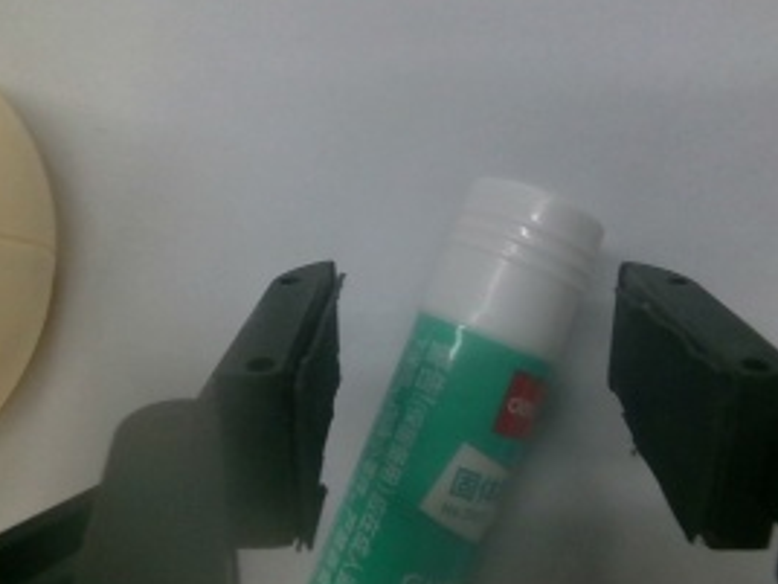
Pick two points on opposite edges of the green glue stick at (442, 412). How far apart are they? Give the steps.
Real size ≈ 2.6 cm
Edges: (388, 390), (531, 448)
Size in pixels = √((531 − 388)² + (448 − 390)²) = 154 px
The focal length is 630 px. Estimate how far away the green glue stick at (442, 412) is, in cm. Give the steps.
Depth = focal length × real size / size in pixels = 630 × 2.6 / 154 = 10.6 cm
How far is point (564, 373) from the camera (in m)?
0.121
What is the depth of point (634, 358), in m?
0.087
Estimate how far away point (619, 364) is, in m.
0.093
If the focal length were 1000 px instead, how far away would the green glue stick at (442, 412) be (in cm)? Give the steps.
Depth = focal length × real size / size in pixels = 1000 × 2.6 / 154 = 16.9 cm
